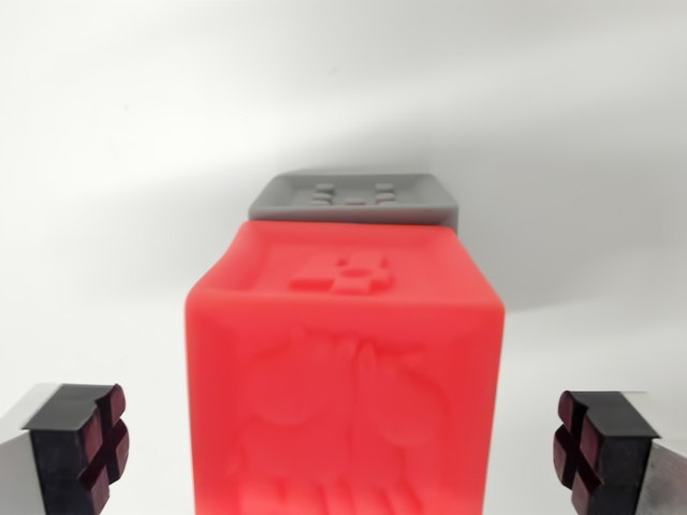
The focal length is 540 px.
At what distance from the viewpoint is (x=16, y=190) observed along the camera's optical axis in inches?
7.54

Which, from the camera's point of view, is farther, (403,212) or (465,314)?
(403,212)

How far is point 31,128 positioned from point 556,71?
17.6cm

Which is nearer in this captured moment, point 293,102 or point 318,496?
point 318,496

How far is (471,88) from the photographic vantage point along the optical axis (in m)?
0.18

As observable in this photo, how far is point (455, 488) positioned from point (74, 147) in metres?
0.16

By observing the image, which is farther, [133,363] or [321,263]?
[133,363]

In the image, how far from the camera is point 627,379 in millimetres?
210

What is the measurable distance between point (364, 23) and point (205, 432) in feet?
0.44

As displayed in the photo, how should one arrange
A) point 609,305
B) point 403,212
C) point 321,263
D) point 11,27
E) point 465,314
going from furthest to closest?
point 609,305 > point 11,27 > point 403,212 > point 321,263 > point 465,314

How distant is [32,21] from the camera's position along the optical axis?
6.91 inches

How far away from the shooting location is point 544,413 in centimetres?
21.5

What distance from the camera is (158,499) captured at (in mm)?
229

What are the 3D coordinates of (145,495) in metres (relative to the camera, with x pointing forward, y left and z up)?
(0.228, 0.086, -0.098)

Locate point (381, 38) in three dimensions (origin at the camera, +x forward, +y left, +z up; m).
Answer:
(0.176, -0.009, 0.071)

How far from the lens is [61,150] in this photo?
18.7 cm

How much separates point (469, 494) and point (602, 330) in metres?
0.13

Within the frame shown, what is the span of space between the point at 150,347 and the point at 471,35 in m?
0.16

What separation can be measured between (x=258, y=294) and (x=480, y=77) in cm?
12.3

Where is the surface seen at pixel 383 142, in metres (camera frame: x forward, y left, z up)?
(0.185, -0.011, 0.040)

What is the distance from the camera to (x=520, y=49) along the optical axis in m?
0.18

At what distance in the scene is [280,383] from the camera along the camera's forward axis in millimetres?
94

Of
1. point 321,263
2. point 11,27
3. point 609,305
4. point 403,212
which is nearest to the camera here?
point 321,263
